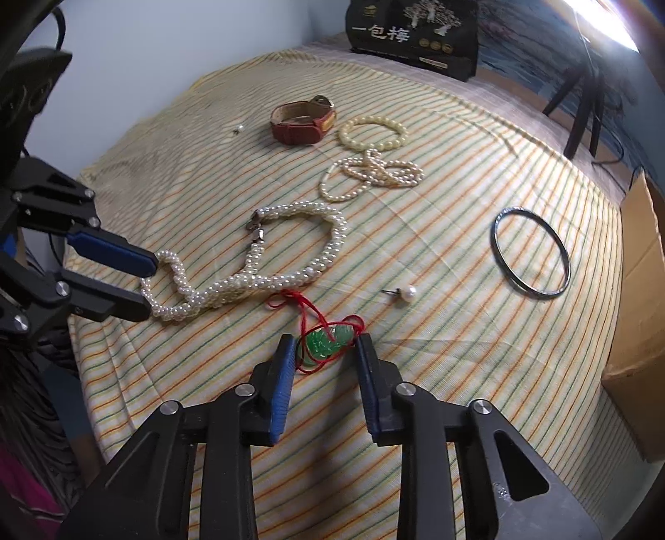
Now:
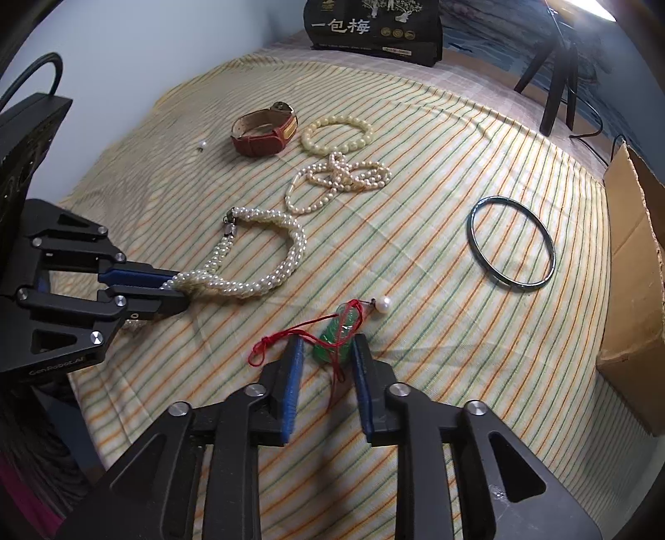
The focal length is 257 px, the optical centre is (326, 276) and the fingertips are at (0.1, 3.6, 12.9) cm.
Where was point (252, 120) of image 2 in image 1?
[291, 110]
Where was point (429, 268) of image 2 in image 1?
[453, 265]
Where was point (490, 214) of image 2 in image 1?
[512, 224]
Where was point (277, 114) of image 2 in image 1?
[316, 107]
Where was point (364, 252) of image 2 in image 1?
[393, 243]
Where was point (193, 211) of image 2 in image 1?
[225, 187]
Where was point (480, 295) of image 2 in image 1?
[499, 296]
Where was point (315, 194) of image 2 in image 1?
[349, 185]
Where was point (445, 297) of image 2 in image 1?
[467, 294]
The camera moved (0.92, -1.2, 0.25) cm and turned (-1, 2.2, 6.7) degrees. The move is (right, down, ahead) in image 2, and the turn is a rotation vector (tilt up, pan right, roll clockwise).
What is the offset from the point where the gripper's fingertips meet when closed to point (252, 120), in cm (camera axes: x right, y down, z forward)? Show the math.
Same point in image 1: (291, 110)
Lens distortion: too large to triangulate
Depth by eye ~ 20.0 cm
Right of the camera ~ -6.9 cm
Down from the camera ~ -14.5 cm
Offset = (right, down, depth) - fingertips = (-6.9, -14.5, 20.0) - (0.1, 3.6, 12.9) = (-7.0, -18.1, 7.1) cm
If I closed now, would that point be between the fingertips? no
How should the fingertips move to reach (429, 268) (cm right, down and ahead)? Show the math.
Same point in image 1: (453, 265)
Lens distortion: too large to triangulate
Depth by eye ~ 13.1 cm
Right of the camera ~ 5.5 cm
Down from the camera ~ -0.4 cm
Offset = (right, down, depth) - fingertips = (5.5, -0.4, 13.1) - (0.1, 3.6, 12.9) = (5.4, -4.0, 0.2) cm
If I closed now, would that point be between the fingertips? no
